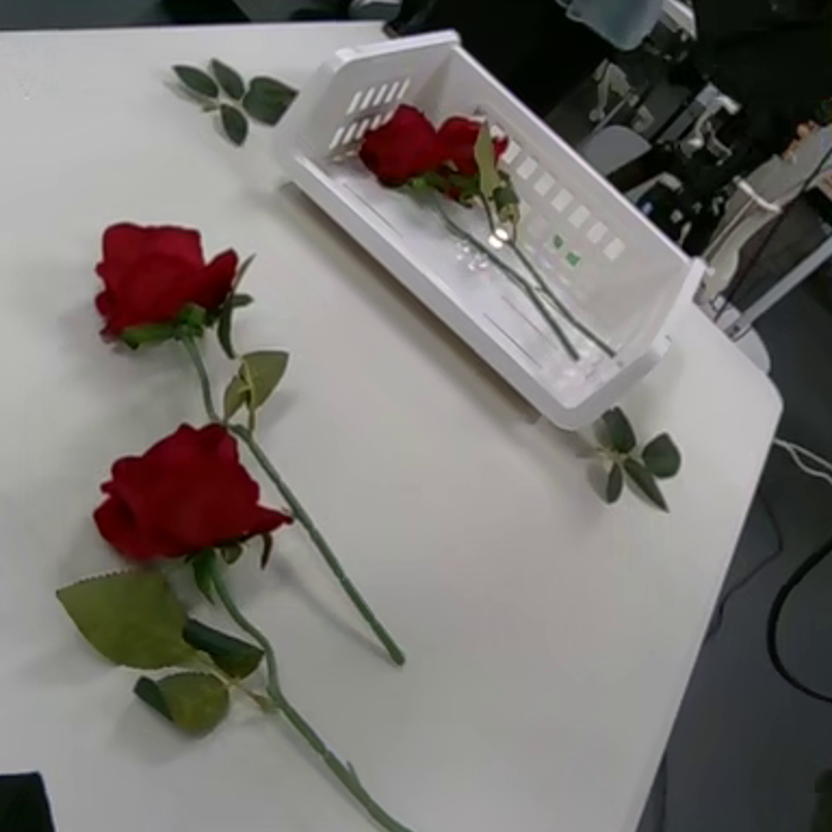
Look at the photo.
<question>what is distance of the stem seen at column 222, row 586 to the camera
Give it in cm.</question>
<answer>around 45.0 cm</answer>
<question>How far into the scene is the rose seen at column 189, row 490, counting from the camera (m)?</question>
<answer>around 0.425 m</answer>
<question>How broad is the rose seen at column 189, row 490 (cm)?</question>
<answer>around 7.5 cm</answer>
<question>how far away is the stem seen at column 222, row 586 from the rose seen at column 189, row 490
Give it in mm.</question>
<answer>around 60 mm</answer>
